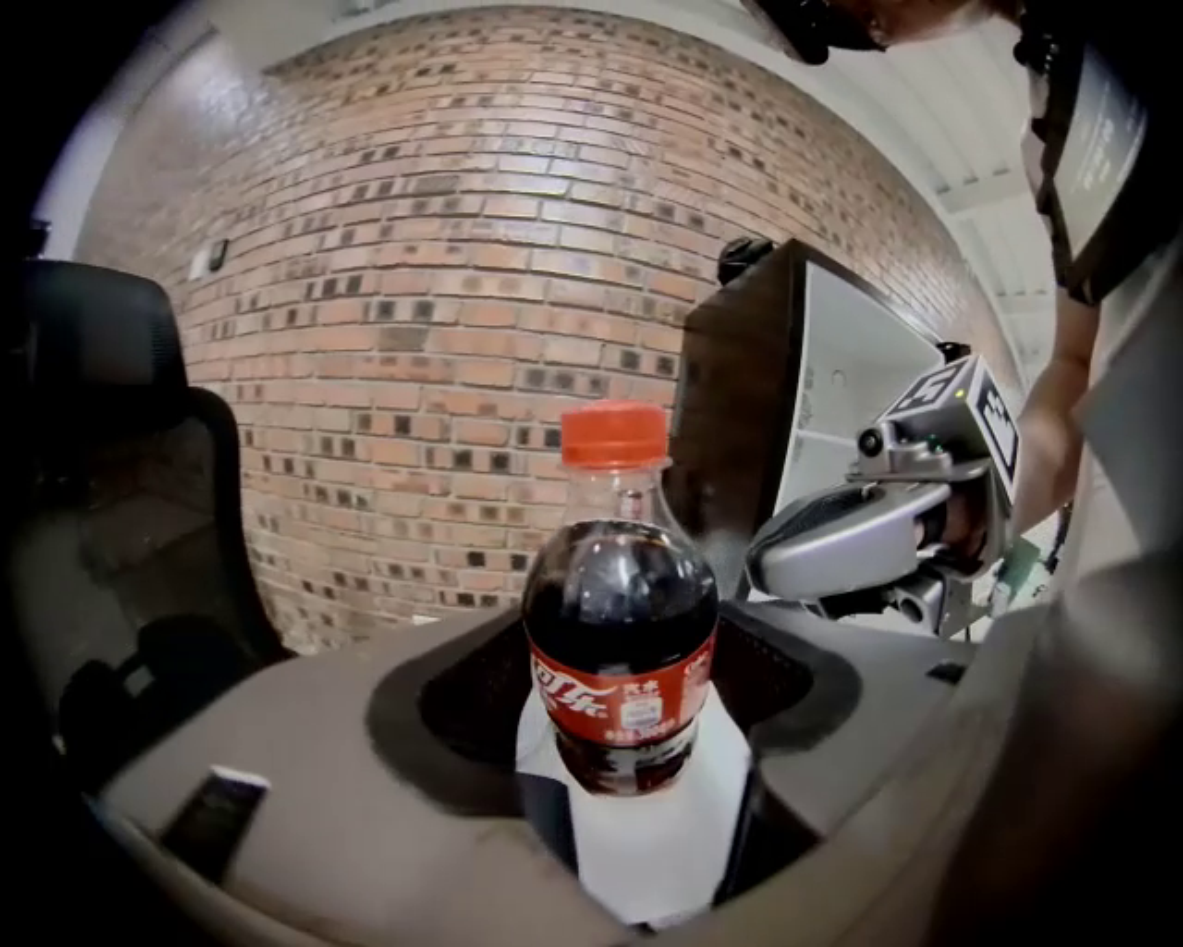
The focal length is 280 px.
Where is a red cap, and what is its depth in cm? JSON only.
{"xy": [605, 431], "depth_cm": 8.3}
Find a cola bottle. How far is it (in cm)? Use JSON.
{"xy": [621, 600], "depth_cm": 7.8}
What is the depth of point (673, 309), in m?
0.537
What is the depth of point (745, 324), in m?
0.332
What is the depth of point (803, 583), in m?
0.102
